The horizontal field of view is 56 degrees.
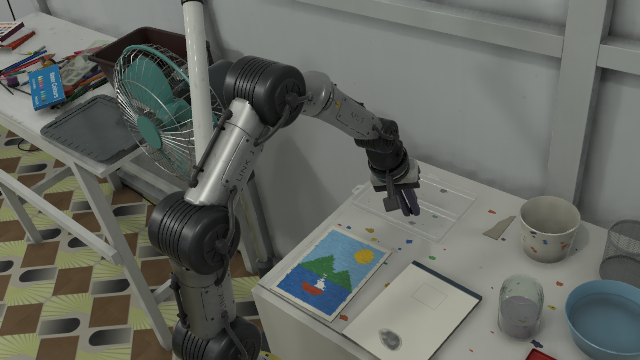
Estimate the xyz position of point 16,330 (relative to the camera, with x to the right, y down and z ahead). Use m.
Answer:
(-1.127, 0.559, 2.230)

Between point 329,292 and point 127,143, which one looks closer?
point 329,292

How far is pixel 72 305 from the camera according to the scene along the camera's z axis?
2.289m

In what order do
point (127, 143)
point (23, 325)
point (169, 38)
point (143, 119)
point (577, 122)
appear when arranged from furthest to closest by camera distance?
point (23, 325)
point (169, 38)
point (127, 143)
point (143, 119)
point (577, 122)

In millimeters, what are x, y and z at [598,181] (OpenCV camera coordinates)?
(534, 3, 1151)

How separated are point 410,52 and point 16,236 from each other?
6.983 feet

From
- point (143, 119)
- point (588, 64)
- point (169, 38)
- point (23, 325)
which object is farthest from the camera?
point (23, 325)

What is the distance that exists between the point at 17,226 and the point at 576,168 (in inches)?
96.28

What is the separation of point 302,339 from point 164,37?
102.9 cm

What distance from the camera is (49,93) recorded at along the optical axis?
1.712m

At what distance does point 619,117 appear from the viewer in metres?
1.049

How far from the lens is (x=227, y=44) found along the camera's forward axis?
171.0 cm

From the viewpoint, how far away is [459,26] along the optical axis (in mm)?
1118

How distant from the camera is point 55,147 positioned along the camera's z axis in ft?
5.142

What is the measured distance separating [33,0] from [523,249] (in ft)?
6.916

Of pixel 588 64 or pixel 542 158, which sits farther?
pixel 542 158

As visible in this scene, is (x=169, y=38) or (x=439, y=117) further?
(x=169, y=38)

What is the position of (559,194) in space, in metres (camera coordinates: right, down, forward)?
(0.473, 0.029, 1.185)

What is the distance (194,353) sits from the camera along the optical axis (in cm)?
76.3

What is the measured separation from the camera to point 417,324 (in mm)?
1033

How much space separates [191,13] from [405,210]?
523 mm

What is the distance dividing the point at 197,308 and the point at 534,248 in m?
0.651

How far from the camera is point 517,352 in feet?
3.198
